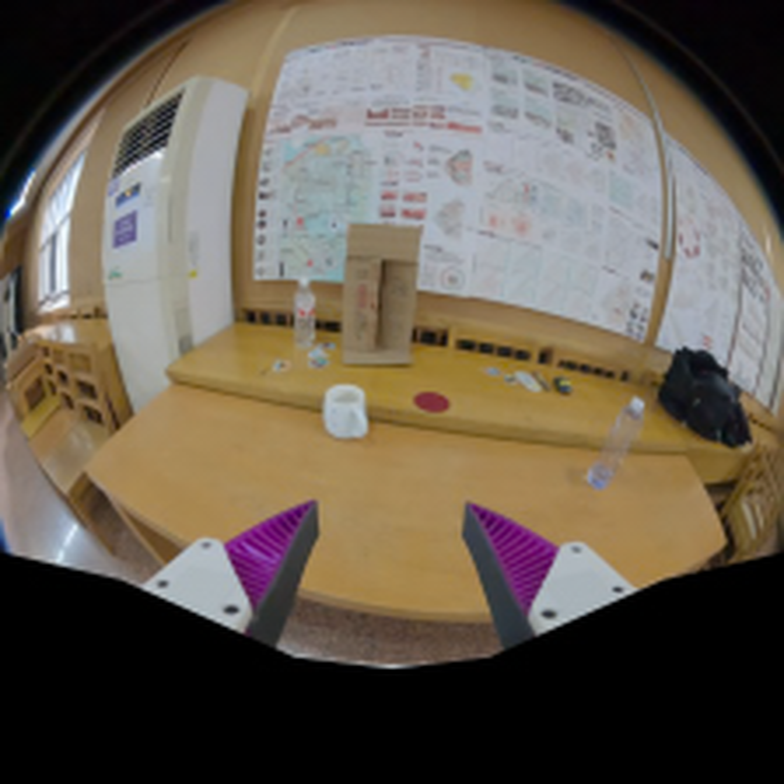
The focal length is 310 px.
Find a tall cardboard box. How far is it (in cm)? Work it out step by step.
Position in the image: (383, 264)
Opposite edges: (344, 294), (414, 294)
Apparent span = 414 - 344 = 70 px
Real span: about 21.4 cm
Distance = focal length * real span / apparent span = 310 * 21.4 / 70 = 94.8 cm
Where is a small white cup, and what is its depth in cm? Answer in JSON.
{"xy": [344, 407], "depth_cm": 62.1}
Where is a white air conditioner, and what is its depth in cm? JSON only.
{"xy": [166, 215], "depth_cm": 61.7}
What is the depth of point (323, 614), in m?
0.908
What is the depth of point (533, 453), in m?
0.689
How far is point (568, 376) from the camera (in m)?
1.006
